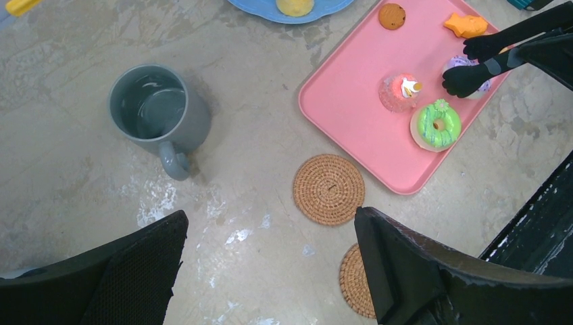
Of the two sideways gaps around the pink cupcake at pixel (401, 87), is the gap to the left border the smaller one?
no
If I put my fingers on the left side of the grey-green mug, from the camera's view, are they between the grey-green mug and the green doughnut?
no
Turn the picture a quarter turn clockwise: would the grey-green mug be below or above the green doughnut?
above
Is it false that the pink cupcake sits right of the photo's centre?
no
